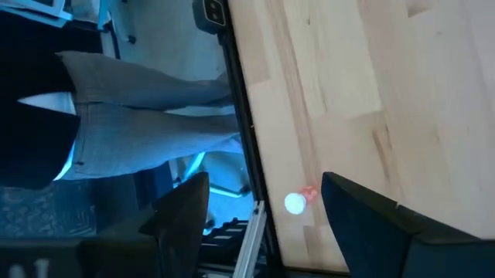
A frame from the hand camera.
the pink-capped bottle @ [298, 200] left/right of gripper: Right
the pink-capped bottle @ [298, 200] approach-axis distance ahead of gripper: 163 millimeters
